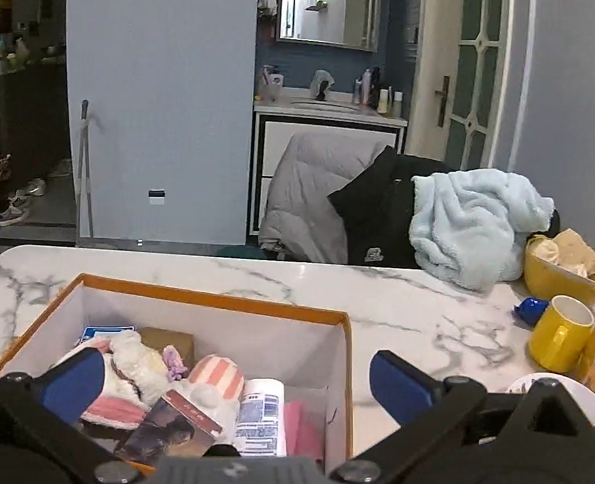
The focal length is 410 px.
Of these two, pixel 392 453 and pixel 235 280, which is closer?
pixel 392 453

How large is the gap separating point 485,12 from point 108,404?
177.6 centimetres

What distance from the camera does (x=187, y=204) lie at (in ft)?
6.676

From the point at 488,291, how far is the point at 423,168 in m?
0.327

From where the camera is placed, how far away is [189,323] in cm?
42.1

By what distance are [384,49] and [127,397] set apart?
2452 mm

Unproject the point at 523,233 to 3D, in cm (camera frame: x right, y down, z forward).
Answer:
(45.7, -2.0, 74.4)

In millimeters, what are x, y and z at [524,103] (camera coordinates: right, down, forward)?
(700, -415, 1073)

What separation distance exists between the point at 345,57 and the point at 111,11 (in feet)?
4.424

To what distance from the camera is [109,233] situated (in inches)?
80.54

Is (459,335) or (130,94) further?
(130,94)

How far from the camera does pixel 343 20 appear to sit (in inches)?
87.80

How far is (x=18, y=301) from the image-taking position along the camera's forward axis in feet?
1.690

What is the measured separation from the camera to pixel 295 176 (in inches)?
42.40

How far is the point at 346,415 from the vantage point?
0.991 feet

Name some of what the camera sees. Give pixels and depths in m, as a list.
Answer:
- yellow mug [558,335]: 0.482 m
- plush toy [136,368]: 0.328 m
- white labelled bottle [260,415]: 0.358 m
- light blue fleece cloth [473,227]: 0.716 m
- packet [169,426]: 0.290 m
- yellow bowl [558,271]: 0.621 m

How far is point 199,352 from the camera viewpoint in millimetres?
432

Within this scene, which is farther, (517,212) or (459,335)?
(517,212)
